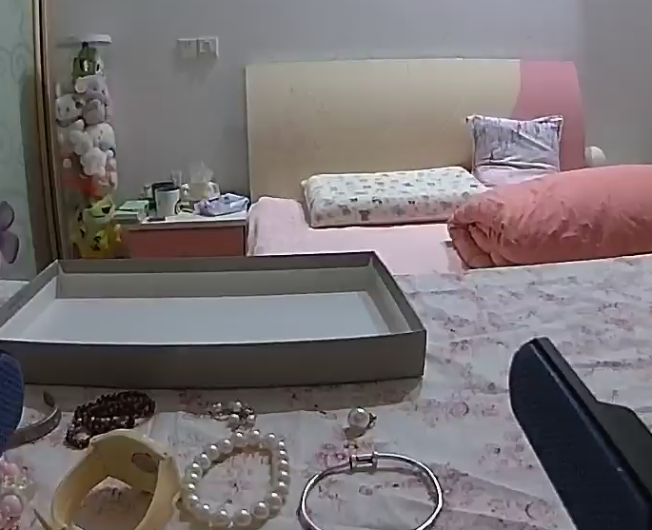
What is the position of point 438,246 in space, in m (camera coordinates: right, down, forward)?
(0.347, -0.051, 1.798)

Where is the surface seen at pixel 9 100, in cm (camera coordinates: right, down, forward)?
(-120.8, -60.6, 195.4)

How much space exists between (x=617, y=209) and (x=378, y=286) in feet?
3.342

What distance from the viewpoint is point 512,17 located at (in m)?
2.404

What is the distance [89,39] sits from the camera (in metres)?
2.121

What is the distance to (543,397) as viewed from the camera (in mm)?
100

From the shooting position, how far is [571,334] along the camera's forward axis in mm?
465

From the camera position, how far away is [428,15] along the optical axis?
2.369 m

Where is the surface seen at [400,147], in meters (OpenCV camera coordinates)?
(0.315, -0.489, 2.423)

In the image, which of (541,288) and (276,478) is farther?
(541,288)

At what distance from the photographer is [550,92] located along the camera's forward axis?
2.427 metres

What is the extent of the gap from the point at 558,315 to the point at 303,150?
6.515ft

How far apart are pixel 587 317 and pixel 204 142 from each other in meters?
2.146

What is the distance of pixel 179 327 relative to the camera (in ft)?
1.651

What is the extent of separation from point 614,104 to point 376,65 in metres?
1.232

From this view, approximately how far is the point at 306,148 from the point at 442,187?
23.99 inches

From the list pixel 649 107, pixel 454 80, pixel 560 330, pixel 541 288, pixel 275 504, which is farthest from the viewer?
pixel 649 107

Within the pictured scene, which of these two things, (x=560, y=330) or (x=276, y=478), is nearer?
(x=276, y=478)

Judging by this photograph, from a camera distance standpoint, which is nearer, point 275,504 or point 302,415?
point 275,504

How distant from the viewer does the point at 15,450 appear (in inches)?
12.14

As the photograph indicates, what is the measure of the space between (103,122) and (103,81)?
16.7 centimetres

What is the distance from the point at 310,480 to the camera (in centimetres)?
29.9

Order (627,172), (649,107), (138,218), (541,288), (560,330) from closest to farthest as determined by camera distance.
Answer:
1. (560,330)
2. (541,288)
3. (627,172)
4. (138,218)
5. (649,107)
